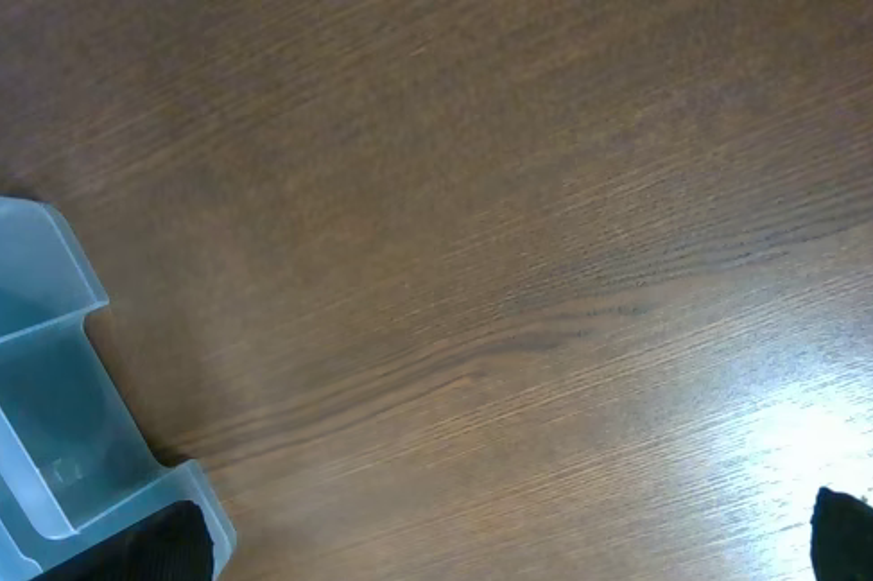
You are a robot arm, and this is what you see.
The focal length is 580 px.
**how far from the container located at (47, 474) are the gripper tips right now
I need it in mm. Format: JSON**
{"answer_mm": 261}

